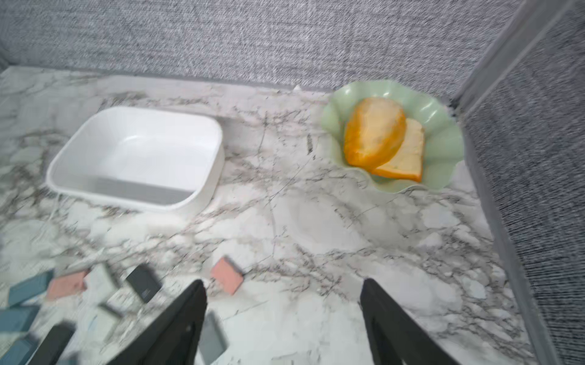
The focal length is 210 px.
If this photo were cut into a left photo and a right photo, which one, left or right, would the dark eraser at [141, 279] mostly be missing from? right
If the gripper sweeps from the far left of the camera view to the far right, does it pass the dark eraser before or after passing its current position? before
